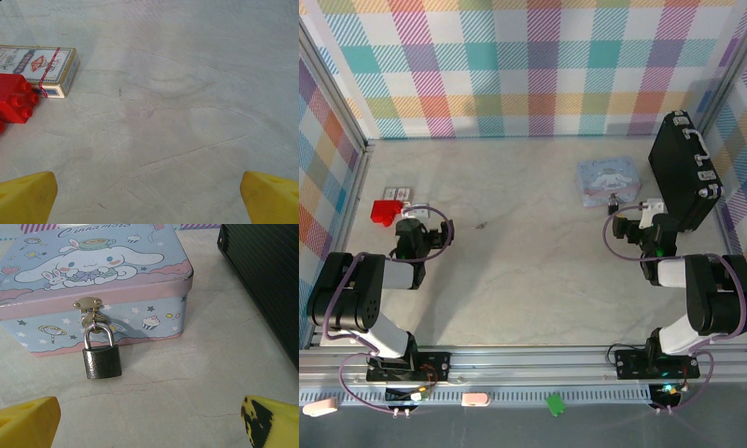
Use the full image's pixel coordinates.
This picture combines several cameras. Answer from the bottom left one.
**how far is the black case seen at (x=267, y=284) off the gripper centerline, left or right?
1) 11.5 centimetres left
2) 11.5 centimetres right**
2

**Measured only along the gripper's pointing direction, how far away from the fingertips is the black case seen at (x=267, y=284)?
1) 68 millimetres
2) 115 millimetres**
2

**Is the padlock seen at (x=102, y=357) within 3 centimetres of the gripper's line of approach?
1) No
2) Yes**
1

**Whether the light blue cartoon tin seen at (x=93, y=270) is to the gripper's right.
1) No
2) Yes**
1

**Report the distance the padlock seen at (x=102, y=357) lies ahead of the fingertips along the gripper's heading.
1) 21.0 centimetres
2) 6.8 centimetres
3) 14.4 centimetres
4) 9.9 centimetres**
2

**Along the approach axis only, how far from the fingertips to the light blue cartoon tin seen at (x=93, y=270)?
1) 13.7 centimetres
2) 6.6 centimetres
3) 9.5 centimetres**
3

